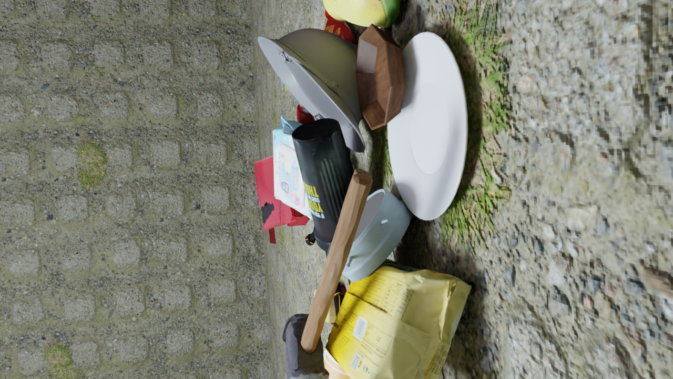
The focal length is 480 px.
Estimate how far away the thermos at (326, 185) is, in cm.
73.8
